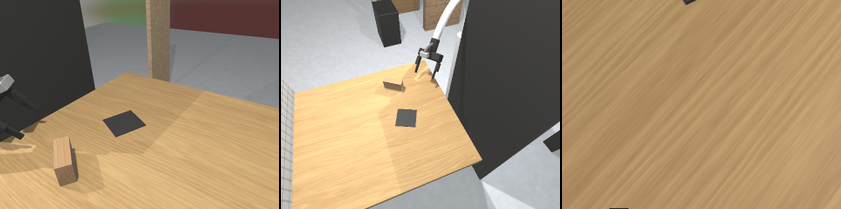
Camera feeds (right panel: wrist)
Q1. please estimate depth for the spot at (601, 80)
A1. 0.249 meters

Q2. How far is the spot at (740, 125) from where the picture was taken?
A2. 0.195 meters

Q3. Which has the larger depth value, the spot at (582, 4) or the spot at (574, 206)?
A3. the spot at (582, 4)

